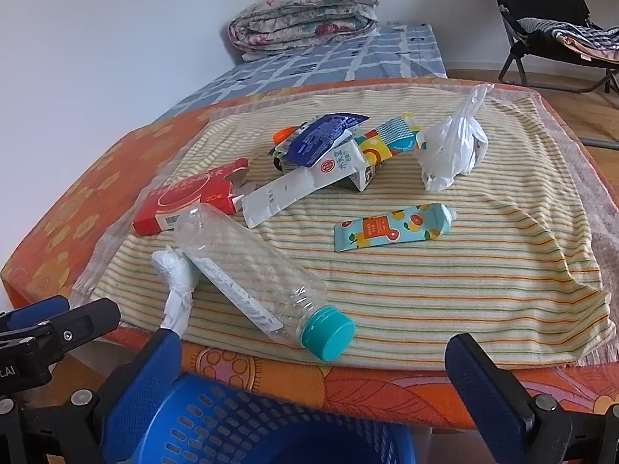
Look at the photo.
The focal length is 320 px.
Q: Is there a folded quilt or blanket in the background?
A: Yes, there is.
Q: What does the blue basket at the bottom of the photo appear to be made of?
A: Plastic
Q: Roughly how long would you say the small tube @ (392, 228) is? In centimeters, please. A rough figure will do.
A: roughly 11 centimeters
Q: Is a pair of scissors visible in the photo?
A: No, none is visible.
